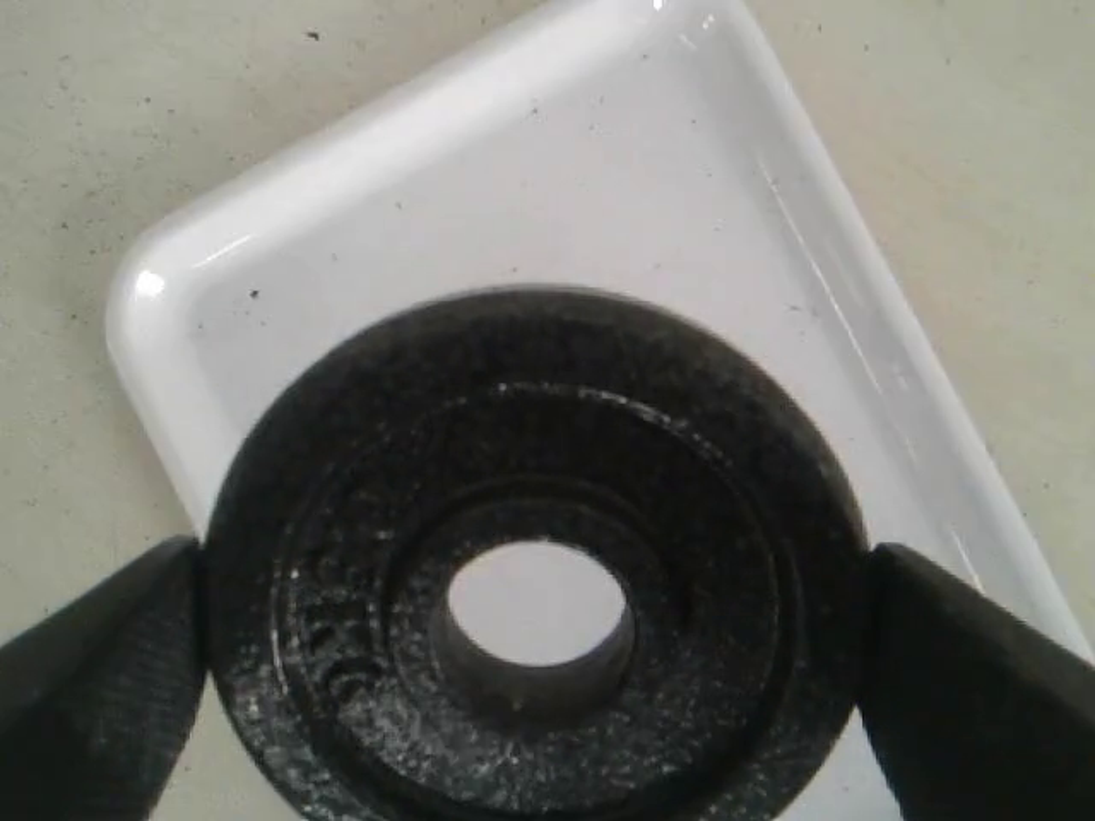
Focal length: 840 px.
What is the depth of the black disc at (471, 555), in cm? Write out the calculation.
Real size ≈ 7.2 cm
Edges: (209, 555), (864, 555)
Size in pixels = 864 - 209 = 655 px
Depth = focal length * real size / size in pixels = 840 * 7.2 / 655 = 9.2 cm
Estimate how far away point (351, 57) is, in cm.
24.4
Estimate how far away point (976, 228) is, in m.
0.231
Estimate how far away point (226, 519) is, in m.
0.092
